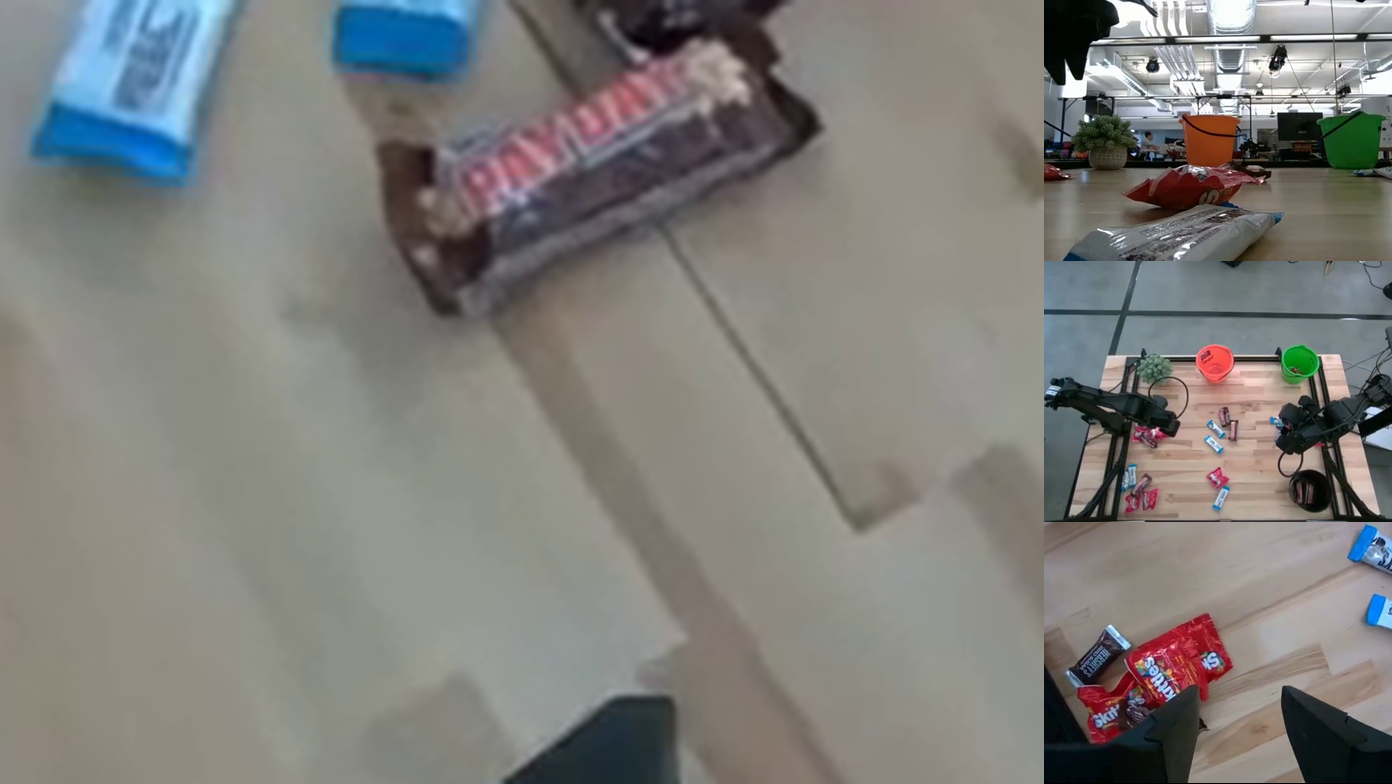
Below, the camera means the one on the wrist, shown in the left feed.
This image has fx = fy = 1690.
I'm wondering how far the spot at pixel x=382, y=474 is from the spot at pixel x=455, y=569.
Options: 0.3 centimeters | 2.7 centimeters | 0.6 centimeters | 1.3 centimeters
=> 2.7 centimeters
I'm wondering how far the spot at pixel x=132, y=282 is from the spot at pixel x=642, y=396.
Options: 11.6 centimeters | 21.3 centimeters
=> 11.6 centimeters
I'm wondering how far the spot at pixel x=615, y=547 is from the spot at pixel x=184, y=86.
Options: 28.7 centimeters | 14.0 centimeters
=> 14.0 centimeters
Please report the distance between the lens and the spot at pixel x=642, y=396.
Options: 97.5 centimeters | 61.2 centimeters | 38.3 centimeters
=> 38.3 centimeters
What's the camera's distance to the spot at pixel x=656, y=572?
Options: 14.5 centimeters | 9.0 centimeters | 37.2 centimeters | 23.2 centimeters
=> 37.2 centimeters
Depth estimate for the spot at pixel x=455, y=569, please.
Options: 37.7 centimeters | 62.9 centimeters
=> 37.7 centimeters
